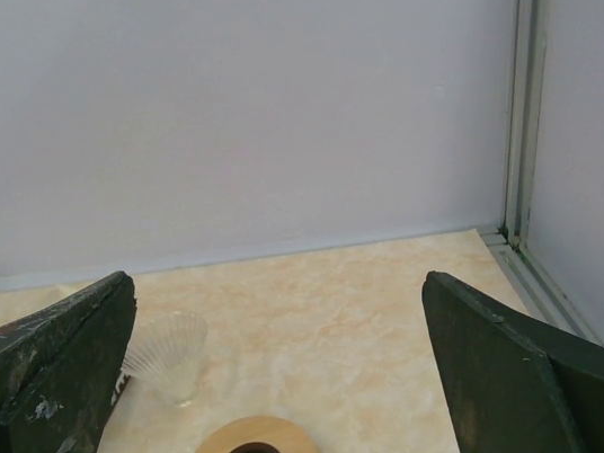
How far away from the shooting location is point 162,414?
52.4 centimetres

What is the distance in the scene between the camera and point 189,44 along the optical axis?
2.061 ft

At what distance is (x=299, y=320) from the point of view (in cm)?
62.3

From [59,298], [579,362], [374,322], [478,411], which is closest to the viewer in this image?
[579,362]

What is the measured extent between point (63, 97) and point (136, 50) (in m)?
0.127

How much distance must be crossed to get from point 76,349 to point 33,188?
720 millimetres

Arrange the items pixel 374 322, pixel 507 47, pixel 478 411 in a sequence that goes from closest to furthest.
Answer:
pixel 478 411 → pixel 374 322 → pixel 507 47

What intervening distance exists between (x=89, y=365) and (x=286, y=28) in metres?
0.586

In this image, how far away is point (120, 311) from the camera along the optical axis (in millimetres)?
134

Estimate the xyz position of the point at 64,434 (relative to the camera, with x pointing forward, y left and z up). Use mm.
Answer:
(102, 50, -43)

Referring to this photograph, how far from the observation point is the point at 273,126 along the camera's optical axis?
27.07 inches

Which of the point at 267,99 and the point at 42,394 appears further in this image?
the point at 267,99

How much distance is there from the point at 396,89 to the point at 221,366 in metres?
0.427

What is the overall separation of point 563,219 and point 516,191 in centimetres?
10.6

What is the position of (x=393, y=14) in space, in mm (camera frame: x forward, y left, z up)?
(618, -118, 272)

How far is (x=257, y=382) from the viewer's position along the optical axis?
0.544 metres

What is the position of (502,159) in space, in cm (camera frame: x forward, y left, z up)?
(72.3, -29.6, 10.0)

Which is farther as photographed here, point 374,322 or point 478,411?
point 374,322

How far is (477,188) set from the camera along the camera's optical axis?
2.443ft

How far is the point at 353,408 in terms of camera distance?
1.633 ft

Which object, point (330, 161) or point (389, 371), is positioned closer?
point (389, 371)

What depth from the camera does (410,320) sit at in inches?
23.39

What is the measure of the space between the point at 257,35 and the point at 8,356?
607 millimetres
